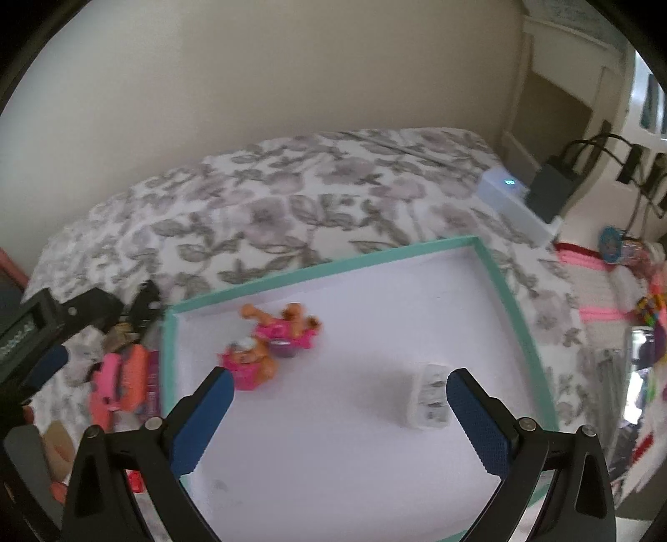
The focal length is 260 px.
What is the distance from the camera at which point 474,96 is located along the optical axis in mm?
316

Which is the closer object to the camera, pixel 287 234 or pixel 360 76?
pixel 287 234

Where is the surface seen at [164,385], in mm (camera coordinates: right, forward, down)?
(-140, 163, 74)

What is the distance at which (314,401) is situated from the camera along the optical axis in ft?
0.584

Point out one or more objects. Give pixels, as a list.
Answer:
- pink band [109,375]

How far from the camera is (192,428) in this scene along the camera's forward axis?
0.066 meters

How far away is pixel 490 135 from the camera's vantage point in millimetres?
378

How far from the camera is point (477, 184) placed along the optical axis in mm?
277

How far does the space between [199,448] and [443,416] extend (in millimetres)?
126

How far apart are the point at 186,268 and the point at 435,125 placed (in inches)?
18.49

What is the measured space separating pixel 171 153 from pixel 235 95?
0.180m

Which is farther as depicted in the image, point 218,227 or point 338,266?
point 218,227

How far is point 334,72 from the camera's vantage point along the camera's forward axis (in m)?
0.302

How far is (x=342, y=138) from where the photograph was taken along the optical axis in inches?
13.61

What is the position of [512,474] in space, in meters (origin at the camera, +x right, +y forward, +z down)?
(0.046, 0.043, 0.047)

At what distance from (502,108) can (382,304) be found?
47.8cm

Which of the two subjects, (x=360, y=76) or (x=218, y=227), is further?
(x=360, y=76)

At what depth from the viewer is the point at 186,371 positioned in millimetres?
194
